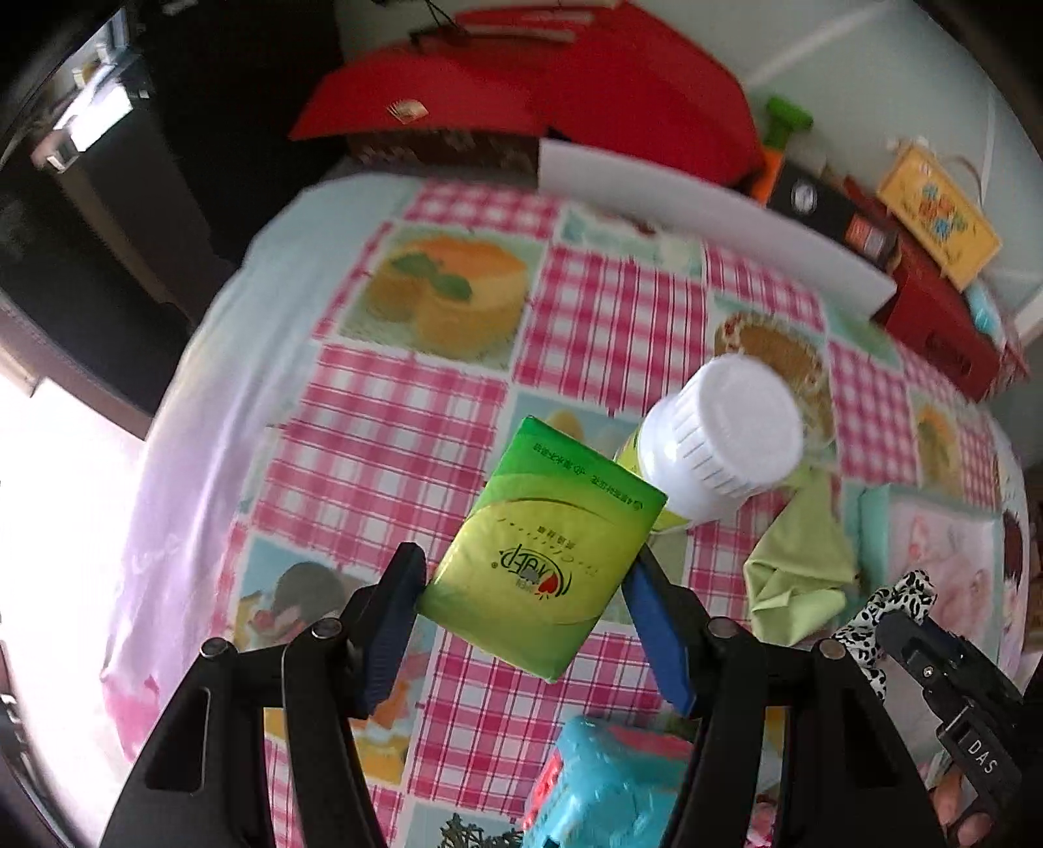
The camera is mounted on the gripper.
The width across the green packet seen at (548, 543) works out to 4.5 centimetres.
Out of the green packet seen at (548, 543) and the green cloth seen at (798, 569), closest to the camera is the green packet.
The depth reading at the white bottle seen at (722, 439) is 12.0 centimetres.
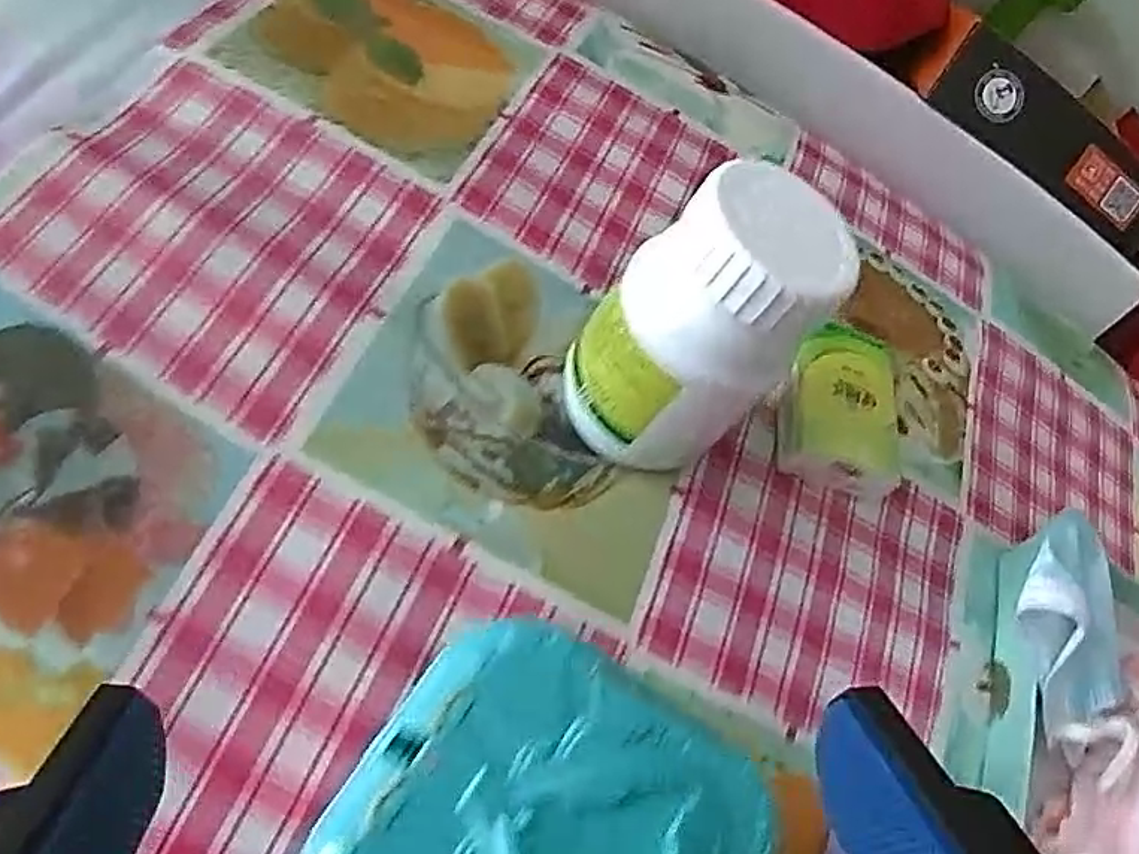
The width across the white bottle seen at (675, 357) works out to 5.7 centimetres.
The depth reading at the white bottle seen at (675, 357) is 25.6 centimetres.
